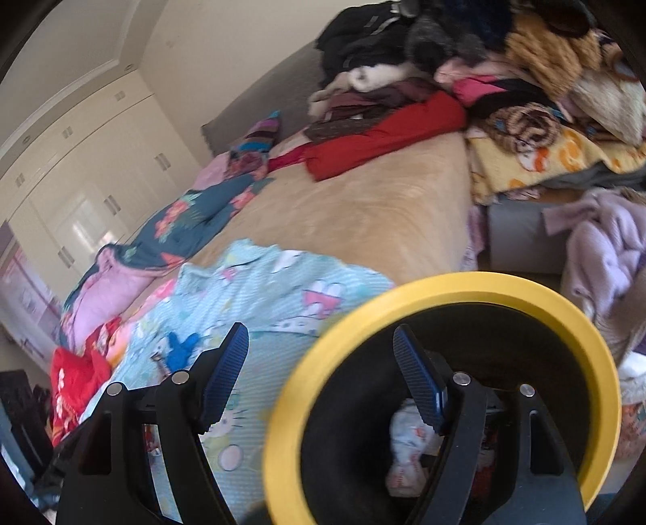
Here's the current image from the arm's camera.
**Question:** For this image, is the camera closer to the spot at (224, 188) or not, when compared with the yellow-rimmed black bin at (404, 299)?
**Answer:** No

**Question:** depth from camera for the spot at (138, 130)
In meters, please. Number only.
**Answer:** 1.992

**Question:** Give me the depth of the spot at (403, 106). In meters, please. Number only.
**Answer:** 0.608

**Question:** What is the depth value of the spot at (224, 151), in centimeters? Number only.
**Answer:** 190.4

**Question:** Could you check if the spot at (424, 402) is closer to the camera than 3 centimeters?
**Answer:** No

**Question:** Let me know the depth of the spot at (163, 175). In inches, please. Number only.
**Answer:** 92.1

